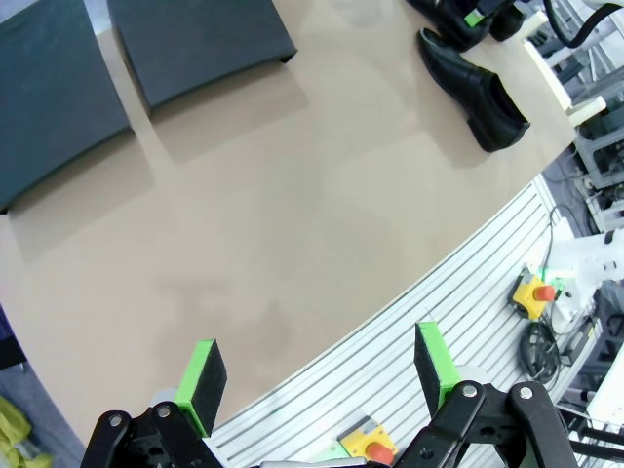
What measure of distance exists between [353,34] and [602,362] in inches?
97.11

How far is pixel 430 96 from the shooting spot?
57.2cm

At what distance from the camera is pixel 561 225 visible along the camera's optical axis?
31.67 inches

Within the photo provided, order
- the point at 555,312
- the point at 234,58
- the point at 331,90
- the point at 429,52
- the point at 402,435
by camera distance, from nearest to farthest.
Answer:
the point at 234,58 < the point at 331,90 < the point at 429,52 < the point at 402,435 < the point at 555,312

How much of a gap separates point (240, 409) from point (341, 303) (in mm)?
197

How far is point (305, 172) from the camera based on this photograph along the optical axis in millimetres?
485

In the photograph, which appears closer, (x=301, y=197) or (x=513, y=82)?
(x=301, y=197)

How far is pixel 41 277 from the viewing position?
364mm

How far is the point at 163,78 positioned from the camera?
14.83 inches

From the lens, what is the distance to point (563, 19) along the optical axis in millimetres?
2448

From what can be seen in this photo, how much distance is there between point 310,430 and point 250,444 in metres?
0.111

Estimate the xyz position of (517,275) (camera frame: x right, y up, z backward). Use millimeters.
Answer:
(482, -84, -742)

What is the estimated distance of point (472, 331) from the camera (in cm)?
68.8

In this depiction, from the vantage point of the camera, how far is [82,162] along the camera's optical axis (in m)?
0.398

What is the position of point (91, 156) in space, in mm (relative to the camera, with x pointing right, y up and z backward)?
(-303, 114, -403)

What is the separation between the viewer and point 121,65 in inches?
16.78

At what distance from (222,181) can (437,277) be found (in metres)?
0.458

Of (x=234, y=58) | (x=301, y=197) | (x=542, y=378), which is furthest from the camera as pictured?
(x=542, y=378)

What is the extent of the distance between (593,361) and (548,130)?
6.587 feet

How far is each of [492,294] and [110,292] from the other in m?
0.734

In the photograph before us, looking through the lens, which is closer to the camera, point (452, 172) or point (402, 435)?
point (452, 172)

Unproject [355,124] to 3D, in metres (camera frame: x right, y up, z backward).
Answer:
(0.062, 0.178, -0.519)

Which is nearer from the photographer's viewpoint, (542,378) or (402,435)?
(402,435)
